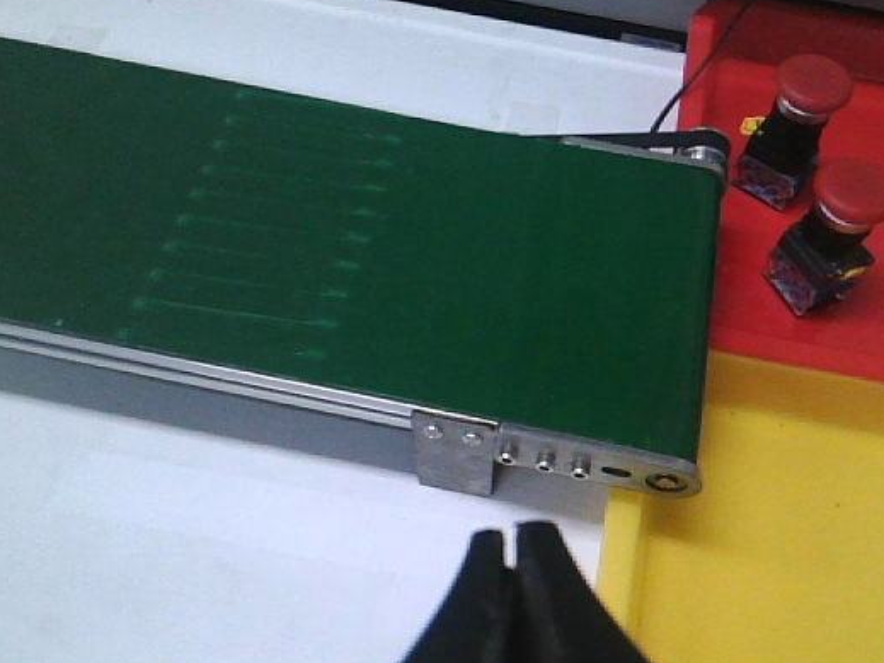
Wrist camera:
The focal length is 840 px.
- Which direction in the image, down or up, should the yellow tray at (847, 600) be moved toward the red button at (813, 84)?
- up
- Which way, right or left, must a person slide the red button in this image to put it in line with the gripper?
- left
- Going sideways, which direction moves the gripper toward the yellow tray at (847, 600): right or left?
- right
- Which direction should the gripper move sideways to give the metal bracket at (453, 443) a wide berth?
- right
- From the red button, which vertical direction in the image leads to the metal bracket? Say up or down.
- down
